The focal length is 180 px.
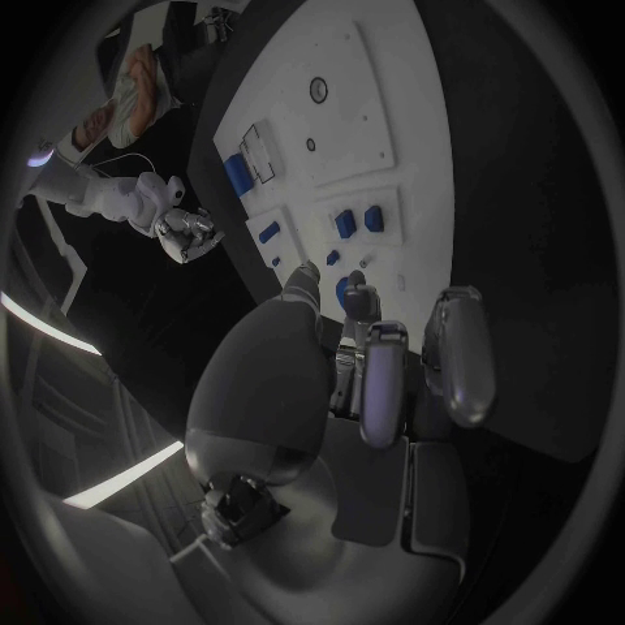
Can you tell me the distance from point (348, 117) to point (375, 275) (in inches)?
6.16

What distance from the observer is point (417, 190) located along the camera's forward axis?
13.2cm

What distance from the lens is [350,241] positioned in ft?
0.704

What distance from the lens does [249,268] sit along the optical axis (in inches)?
22.13

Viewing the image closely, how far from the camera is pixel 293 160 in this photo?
199 millimetres

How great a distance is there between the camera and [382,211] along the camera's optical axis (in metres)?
0.162

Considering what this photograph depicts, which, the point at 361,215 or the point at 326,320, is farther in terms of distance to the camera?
the point at 326,320

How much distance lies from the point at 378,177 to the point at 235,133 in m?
0.254

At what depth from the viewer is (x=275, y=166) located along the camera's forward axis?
8.09 inches

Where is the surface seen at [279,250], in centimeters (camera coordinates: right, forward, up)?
(-6.9, 33.0, 9.8)

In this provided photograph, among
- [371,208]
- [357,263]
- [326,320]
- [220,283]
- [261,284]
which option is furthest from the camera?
[220,283]

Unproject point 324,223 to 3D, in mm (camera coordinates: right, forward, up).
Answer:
(13, 223, 97)

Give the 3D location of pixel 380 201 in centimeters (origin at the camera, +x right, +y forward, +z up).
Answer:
(6.5, 15.6, 9.0)

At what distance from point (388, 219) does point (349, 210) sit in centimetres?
4.6

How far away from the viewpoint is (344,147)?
144 millimetres

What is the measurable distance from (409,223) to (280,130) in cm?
18.3

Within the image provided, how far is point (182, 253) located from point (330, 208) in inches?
11.74

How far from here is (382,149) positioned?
12.3 cm

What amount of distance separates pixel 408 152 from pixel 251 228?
0.322 m

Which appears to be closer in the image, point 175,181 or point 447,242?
point 447,242

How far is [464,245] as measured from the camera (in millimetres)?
130

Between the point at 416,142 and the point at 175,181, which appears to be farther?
the point at 175,181

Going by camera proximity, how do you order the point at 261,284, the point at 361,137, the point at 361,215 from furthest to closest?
1. the point at 261,284
2. the point at 361,215
3. the point at 361,137
